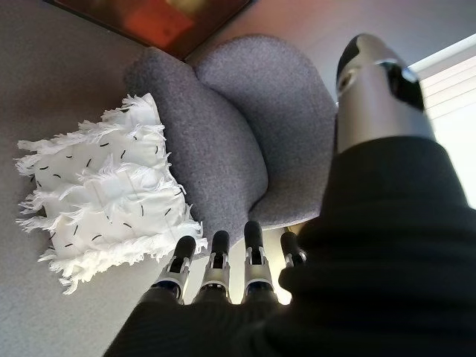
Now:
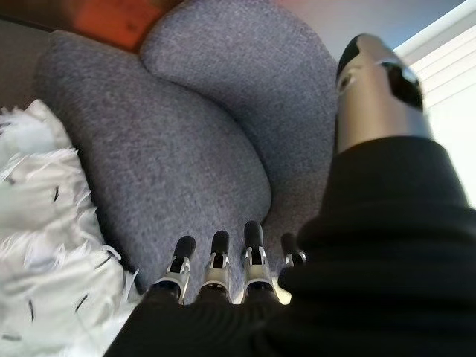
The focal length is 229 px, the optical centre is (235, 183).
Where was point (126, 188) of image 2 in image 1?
[191, 154]
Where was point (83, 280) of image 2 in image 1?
[169, 200]
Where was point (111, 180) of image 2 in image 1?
[183, 148]
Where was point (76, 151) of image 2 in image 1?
[164, 127]
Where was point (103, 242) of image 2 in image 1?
[177, 183]
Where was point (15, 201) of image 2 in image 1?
[136, 150]
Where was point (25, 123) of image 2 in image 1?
[142, 106]
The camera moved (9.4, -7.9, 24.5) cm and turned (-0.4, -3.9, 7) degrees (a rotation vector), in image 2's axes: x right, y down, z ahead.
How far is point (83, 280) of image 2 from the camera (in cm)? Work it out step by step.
In image 1: (169, 200)
Lens distortion: small
With the camera's turn undone = (169, 200) rotated by (0.4, 3.9, -7) degrees = (188, 205)
Parallax in x = 188 − 83 = 105 px
Pixels from centre = 188 − 235 = -47 px
Depth = (focal length × move right − pixels from centre × move ahead) / parallax = (229 × 9.4 − (-47) × 24.5) / 105 = (2152.6 − (-1151.5)) / 105 = 3304.1 / 105 = 31.5 cm
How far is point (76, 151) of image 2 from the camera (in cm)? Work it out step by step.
In image 1: (164, 127)
Lens distortion: small
With the camera's turn undone = (164, 127) rotated by (0.4, 3.9, -7) degrees = (174, 134)
Parallax in x = 174 − 76 = 98 px
Pixels from centre = 174 − 235 = -61 px
Depth = (focal length × move right − pixels from centre × move ahead) / parallax = (229 × 9.4 − (-61) × 24.5) / 98 = (2152.6 − (-1494.5)) / 98 = 3647.1 / 98 = 37.2 cm
